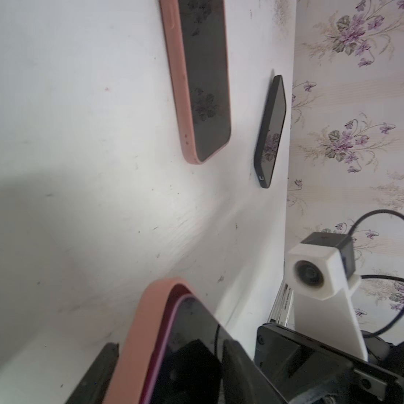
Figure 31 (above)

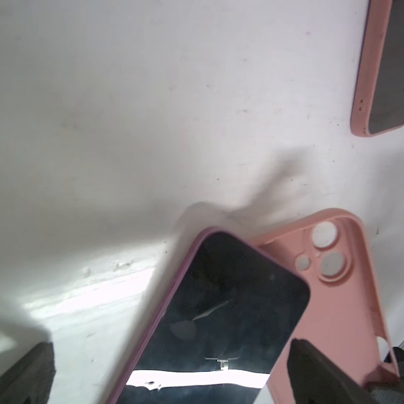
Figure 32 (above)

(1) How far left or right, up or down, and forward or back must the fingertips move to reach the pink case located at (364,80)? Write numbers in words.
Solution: right twelve centimetres; up nine centimetres; forward eleven centimetres
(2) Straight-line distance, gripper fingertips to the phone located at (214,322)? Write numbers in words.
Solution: four centimetres
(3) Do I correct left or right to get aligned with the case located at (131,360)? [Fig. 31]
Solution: left
